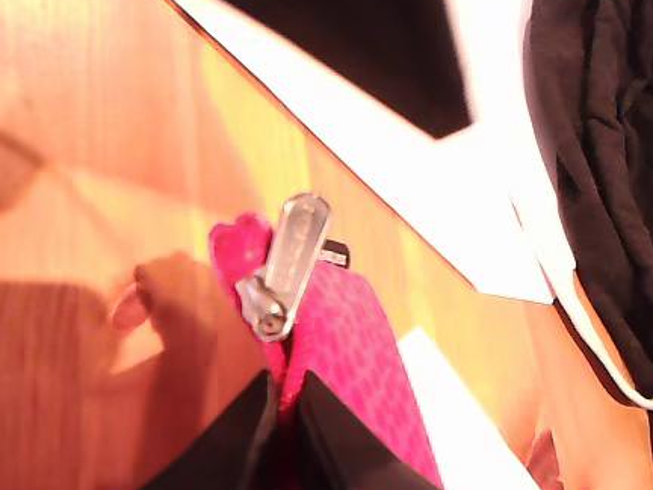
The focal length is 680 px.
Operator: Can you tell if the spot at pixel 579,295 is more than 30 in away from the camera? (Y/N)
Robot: N
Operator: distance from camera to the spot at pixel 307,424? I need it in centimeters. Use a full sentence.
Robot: The spot at pixel 307,424 is at a depth of 10.8 cm.
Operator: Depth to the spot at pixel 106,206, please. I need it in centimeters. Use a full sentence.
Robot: The z-distance from the camera to the spot at pixel 106,206 is 24.3 cm.
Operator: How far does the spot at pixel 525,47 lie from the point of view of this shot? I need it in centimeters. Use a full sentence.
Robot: The spot at pixel 525,47 appears at a camera distance of 35.9 cm.
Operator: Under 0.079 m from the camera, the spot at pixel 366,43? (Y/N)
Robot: N
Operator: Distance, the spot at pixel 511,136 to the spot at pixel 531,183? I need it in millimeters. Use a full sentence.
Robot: The estimated distance from the spot at pixel 531,183 to the spot at pixel 511,136 is 25 mm.
